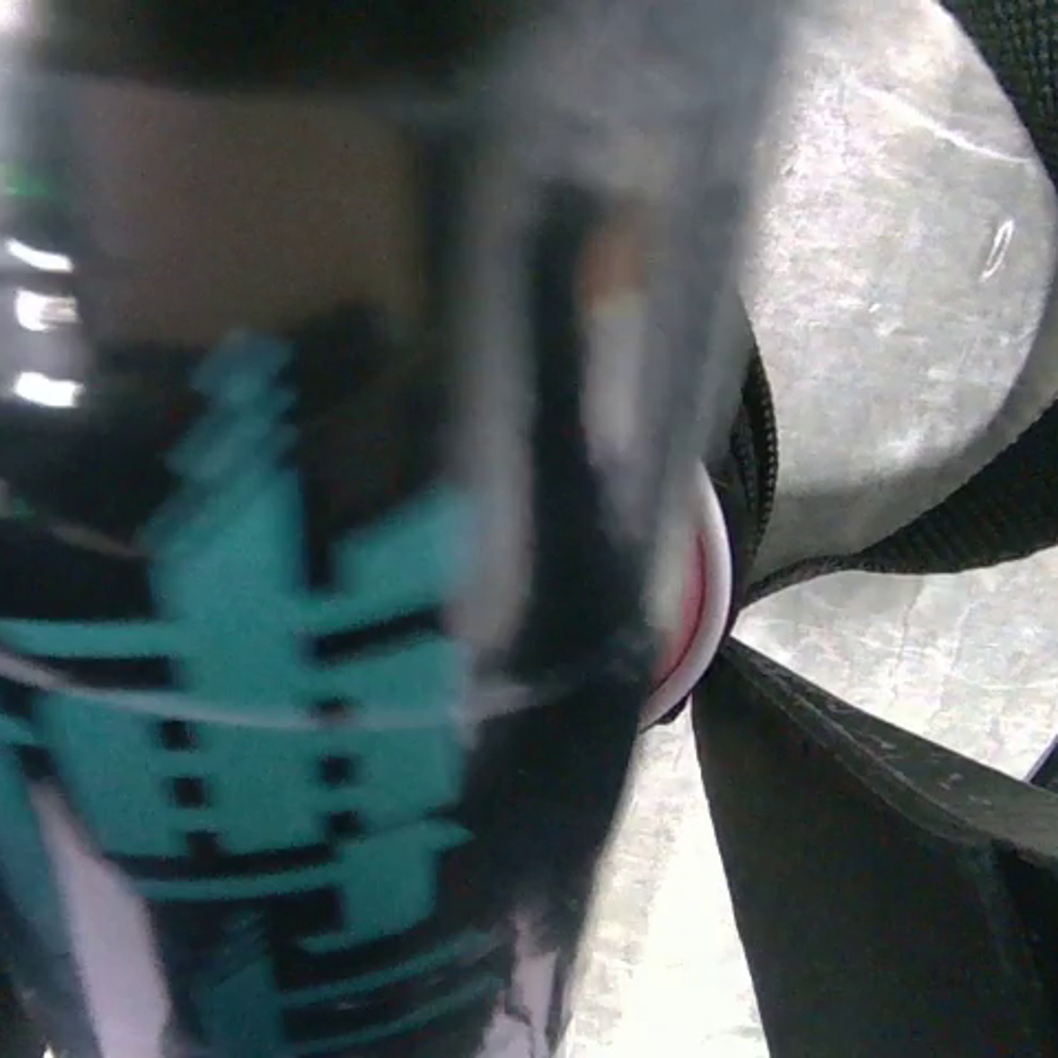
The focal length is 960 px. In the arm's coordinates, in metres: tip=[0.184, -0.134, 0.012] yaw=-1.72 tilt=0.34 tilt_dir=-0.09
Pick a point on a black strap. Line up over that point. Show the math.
Black strap: pixel (1054, 45)
Going straight down, the gripper lands at: (416, 614)
Offset right in the picture ≈ 0.074 m
Offset up in the picture ≈ 0.085 m
Picture right, in the arm's axes = (cos(yaw), sin(yaw)) = (cos(-1.72), sin(-1.72)) = (-0.149, -0.989)
Picture up, in the arm's axes = (-sin(yaw), cos(yaw)) = (0.989, -0.149)
Move = offset right × picture right + offset up × picture up = 0.074 × (-0.149, -0.989) + 0.085 × (0.989, -0.149) = (0.073, -0.086) m
Goal = tip + move = (0.184, -0.134) + (0.073, -0.086) = (0.257, -0.220) m
Length of the move = √(0.073² + (-0.086)²) = 0.113 m
Lined up before moving (within 0.02 m)? 0.113 ≥ 0.02, so no
